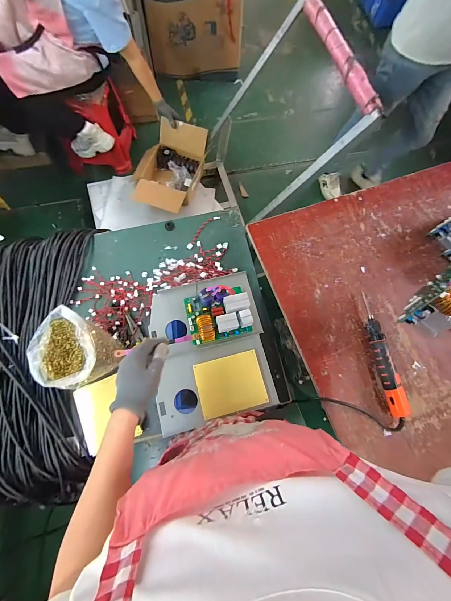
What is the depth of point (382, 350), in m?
0.646
